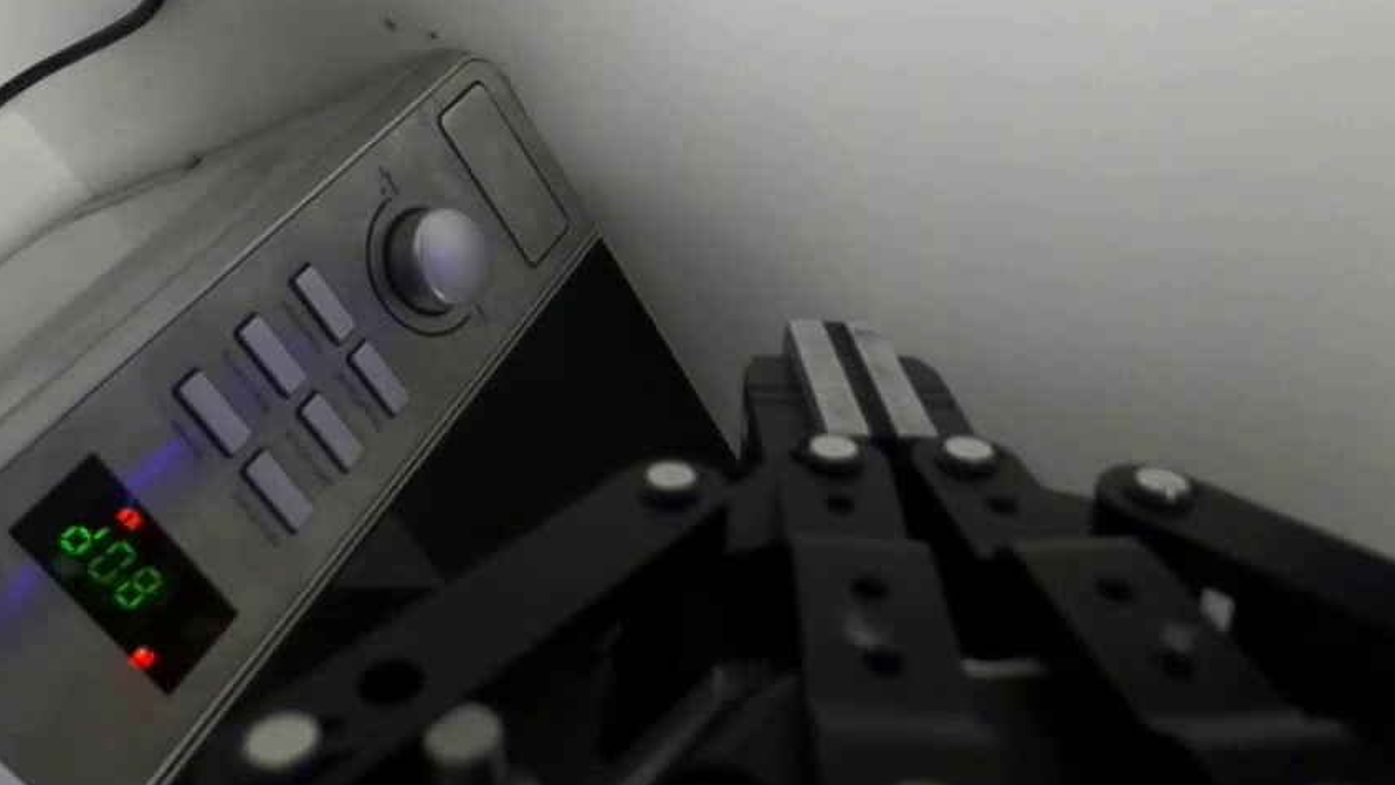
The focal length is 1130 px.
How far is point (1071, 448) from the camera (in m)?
0.385
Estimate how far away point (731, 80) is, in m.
0.355
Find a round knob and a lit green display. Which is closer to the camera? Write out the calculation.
Round knob: pixel (437, 258), depth ≈ 32.6 cm
Lit green display: pixel (129, 570), depth ≈ 25.7 cm
Comparison: 25.7 < 32.6
Closer: lit green display
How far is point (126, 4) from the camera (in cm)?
46.7
